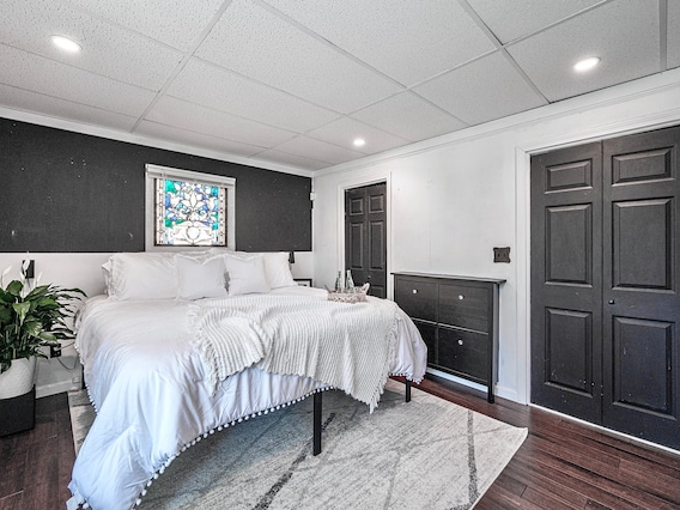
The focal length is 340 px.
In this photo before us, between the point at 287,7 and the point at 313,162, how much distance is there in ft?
9.36

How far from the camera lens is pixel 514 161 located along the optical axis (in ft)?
9.69

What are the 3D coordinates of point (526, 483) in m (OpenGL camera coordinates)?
(1.02, -1.25, -1.86)

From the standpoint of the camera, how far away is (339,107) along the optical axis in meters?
2.77

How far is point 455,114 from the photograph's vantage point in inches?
115

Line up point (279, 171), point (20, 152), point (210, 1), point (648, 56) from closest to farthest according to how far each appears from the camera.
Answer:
1. point (210, 1)
2. point (648, 56)
3. point (20, 152)
4. point (279, 171)

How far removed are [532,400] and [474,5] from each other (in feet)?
9.34

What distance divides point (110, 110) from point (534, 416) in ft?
13.8

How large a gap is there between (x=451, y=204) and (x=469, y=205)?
192mm

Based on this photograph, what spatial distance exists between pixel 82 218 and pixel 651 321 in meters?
4.63

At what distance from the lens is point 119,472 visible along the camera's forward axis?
4.45 ft

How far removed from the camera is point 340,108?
2.79 meters

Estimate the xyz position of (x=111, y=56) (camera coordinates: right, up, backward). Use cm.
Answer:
(-136, 118, -203)

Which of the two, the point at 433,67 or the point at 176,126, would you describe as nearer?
the point at 433,67

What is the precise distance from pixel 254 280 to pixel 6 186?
2.16m

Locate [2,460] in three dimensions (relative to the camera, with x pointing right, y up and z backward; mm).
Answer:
(-1992, -1214, -2006)

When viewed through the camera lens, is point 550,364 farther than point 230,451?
Yes

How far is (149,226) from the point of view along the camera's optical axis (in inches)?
139

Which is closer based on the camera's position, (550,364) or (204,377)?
(204,377)

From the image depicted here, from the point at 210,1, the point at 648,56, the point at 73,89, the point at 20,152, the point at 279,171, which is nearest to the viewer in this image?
the point at 210,1

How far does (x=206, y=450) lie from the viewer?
212 cm

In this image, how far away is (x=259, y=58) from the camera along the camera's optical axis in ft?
6.73

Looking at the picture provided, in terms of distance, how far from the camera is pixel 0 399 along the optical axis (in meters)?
2.26
